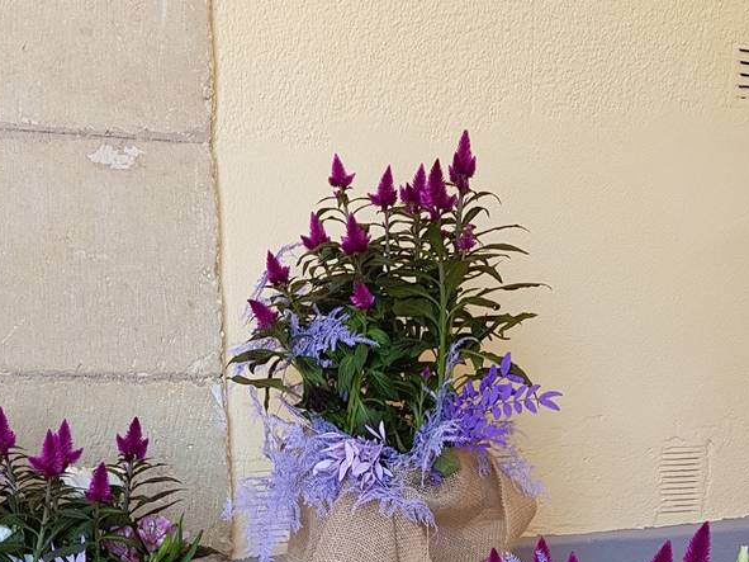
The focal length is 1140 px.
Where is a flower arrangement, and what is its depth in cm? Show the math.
Pixel: (383, 349)
Edge pixels: (265, 558), (463, 132)
Apparent size = sqrt((463 - 265)^2 + (558 - 132)^2) = 470 px
Real size ≈ 67.2 cm
Distance = focal length * real size / apparent size = 1140 * 67.2 / 470 = 163.0 cm
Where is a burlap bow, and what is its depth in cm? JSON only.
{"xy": [406, 555], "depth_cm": 158.2}
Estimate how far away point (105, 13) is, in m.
1.90
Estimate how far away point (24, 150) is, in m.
1.90
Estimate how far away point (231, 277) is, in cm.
202.2
